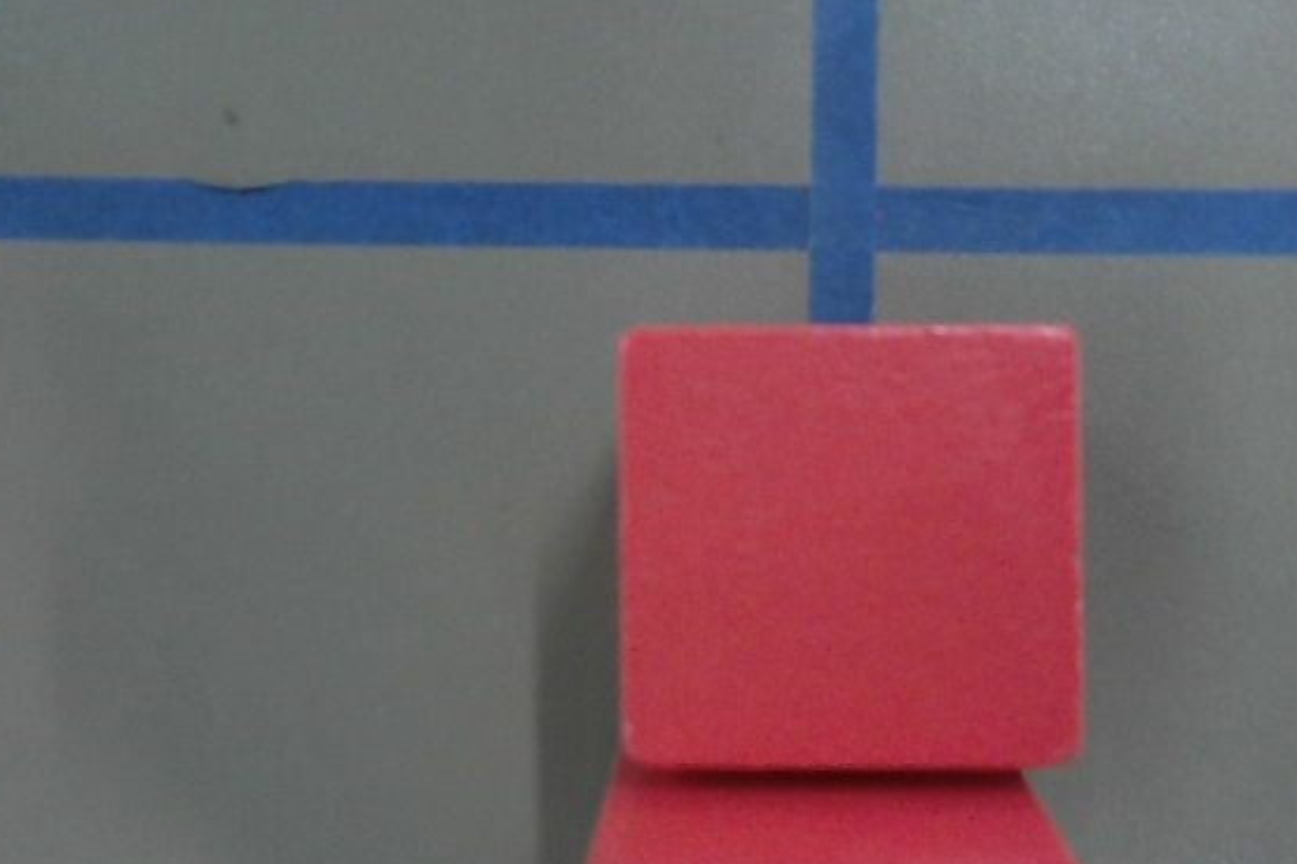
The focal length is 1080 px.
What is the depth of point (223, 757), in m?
0.175
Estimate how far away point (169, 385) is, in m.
0.174
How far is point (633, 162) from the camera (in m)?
0.170
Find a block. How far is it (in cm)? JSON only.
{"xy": [851, 502], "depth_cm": 12.1}
